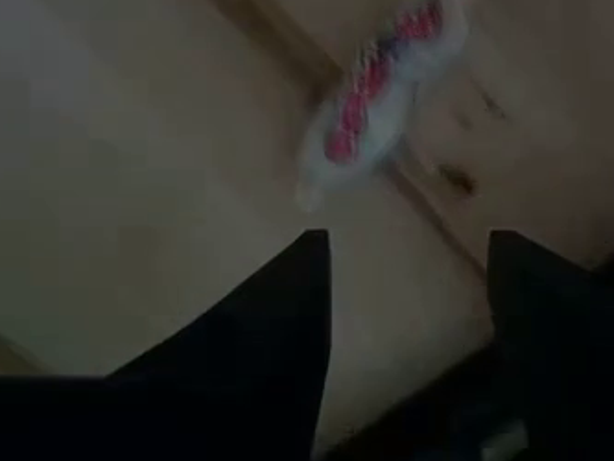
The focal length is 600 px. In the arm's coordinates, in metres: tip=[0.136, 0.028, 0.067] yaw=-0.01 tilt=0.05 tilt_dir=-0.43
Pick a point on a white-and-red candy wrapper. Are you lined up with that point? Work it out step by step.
White-and-red candy wrapper: pixel (360, 120)
Going straight down, the gripper lands at: (386, 135)
Gap right in the image ≈ -0.007 m
Gap up in the image ≈ 0.004 m
Image right, in the arm's axes = (cos(yaw), sin(yaw)) = (cos(-0.01), sin(-0.01)) = (1.000, -0.010)
Image up, in the arm's axes = (-sin(yaw), cos(yaw)) = (0.010, 1.000)
Move = gap right × image right + gap up × image up = -0.007 × (1.000, -0.010) + 0.004 × (0.010, 1.000) = (-0.007, 0.004) m
Goal = tip + move = (0.136, 0.028) + (-0.007, 0.004) = (0.129, 0.032) m
Distance to move = √((-0.007)² + 0.004²) = 0.008 m
Lined up (within 0.02 m)? 0.008 < 0.02, so yes
